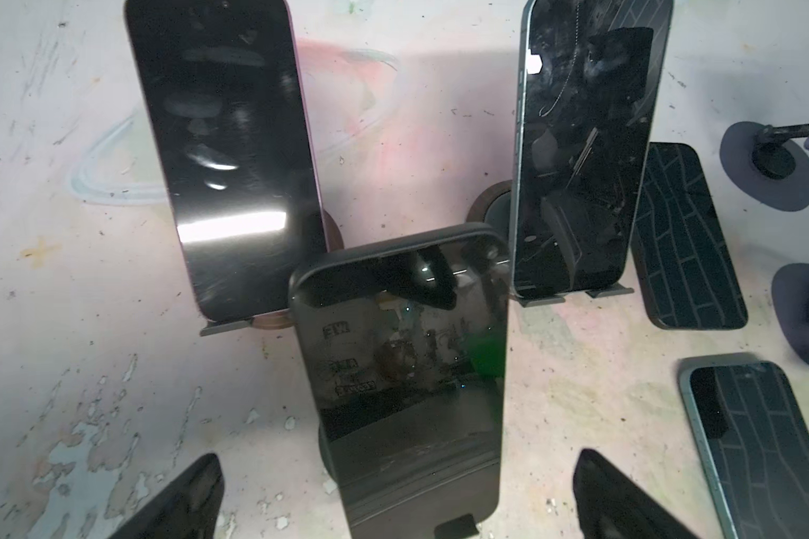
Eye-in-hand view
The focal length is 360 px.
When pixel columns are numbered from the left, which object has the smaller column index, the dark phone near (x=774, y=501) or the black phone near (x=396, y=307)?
The black phone.
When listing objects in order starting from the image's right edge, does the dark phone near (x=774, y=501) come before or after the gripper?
Before.
